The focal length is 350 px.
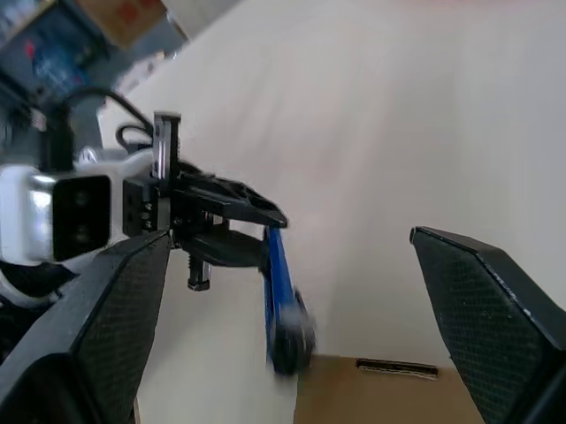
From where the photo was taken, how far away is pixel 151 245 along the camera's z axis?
8.6 cm

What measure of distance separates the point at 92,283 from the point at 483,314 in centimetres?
7.7

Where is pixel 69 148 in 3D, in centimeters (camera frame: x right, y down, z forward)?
(-10.6, -3.1, 17.6)

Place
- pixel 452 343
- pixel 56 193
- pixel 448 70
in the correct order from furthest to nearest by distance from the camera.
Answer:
pixel 448 70 → pixel 56 193 → pixel 452 343

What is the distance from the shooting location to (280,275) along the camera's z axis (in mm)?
154

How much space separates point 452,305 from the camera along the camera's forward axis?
80 millimetres

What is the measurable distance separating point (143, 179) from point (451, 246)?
0.523 ft

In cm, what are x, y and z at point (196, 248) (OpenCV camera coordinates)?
(-4.6, 2.2, 19.9)

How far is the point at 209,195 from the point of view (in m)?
0.19

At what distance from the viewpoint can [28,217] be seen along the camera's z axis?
0.508 feet

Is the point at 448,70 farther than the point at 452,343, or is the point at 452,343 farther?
the point at 448,70

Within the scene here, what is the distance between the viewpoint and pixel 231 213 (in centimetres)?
18.6

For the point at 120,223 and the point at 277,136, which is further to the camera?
the point at 277,136

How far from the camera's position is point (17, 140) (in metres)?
0.17

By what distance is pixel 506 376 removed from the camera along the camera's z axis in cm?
6.3

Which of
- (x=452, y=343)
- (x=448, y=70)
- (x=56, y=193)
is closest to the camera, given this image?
(x=452, y=343)

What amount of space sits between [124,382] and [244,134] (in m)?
0.33

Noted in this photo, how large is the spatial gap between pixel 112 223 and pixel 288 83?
0.896ft

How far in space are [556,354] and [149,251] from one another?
8.1 cm

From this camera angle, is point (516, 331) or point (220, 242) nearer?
point (516, 331)

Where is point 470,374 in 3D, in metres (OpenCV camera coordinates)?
(0.041, 0.035, 0.073)

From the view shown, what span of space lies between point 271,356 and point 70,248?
0.11 meters

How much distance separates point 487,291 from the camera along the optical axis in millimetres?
68
